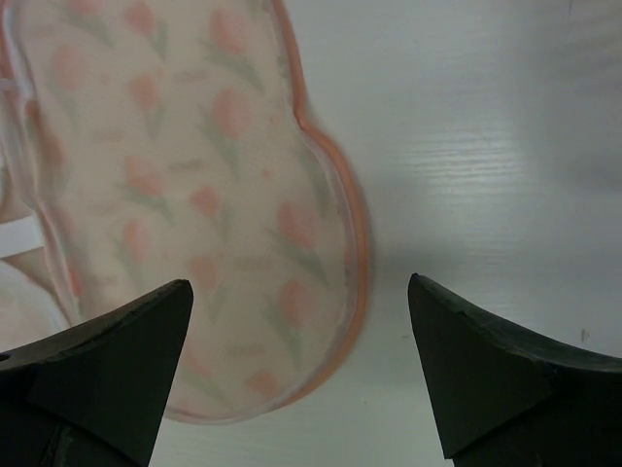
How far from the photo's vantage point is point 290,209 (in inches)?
9.14

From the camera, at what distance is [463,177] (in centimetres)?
20.9

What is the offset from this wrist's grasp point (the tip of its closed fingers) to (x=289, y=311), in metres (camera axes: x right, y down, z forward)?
(-0.010, 0.028, 0.090)

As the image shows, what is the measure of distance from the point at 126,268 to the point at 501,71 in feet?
0.847

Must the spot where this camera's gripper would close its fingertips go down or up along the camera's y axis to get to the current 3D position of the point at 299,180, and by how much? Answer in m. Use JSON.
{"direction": "up", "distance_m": 0.052}

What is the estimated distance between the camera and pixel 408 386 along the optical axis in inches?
8.94

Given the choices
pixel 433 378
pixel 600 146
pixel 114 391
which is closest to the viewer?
pixel 114 391

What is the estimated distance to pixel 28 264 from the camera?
278 mm

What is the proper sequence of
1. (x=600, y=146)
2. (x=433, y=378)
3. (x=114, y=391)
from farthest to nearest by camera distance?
(x=600, y=146)
(x=433, y=378)
(x=114, y=391)

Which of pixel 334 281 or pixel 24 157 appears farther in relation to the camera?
pixel 24 157

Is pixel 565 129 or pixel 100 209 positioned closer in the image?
pixel 565 129

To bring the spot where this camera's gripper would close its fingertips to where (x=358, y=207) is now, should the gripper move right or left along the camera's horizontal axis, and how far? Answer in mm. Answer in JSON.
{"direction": "right", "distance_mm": 31}

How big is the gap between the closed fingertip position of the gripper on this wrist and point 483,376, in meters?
0.078

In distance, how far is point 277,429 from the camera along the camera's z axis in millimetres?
249

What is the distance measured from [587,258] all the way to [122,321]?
0.218m

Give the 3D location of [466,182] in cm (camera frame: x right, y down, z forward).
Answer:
(8.3, -2.9, 20.9)

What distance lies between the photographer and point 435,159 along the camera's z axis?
8.30 inches

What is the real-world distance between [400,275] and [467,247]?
0.131ft

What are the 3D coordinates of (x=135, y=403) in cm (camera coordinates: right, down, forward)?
(-4.7, 4.4, 10.1)

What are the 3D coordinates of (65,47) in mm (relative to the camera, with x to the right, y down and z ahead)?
(-166, -127, 255)

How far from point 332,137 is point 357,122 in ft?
0.053

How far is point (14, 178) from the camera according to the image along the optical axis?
267mm

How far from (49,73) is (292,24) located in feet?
0.568

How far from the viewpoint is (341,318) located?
232 millimetres

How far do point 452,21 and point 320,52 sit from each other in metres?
0.072

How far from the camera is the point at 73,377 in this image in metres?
0.076
